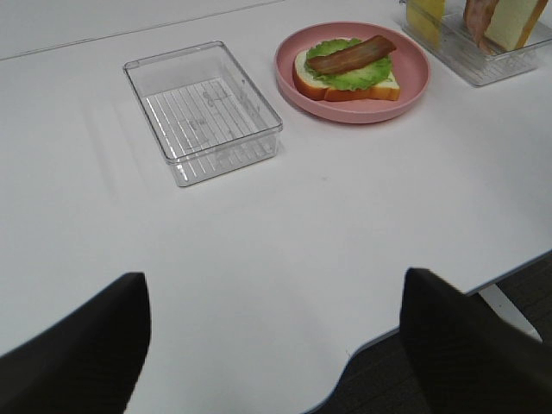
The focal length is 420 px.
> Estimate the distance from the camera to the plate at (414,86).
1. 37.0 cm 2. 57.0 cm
2
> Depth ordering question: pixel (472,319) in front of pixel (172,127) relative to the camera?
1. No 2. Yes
2
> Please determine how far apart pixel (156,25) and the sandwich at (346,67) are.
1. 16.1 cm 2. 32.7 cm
2
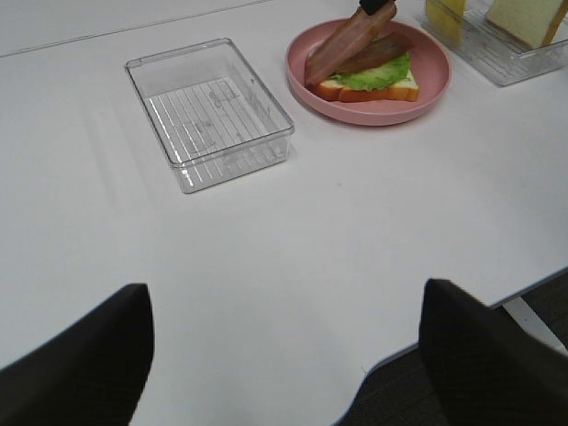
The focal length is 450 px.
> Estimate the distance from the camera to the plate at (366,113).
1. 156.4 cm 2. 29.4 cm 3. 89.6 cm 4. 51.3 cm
4
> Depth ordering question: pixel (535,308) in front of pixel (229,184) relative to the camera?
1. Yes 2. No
2
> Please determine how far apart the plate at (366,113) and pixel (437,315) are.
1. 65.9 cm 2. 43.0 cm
2
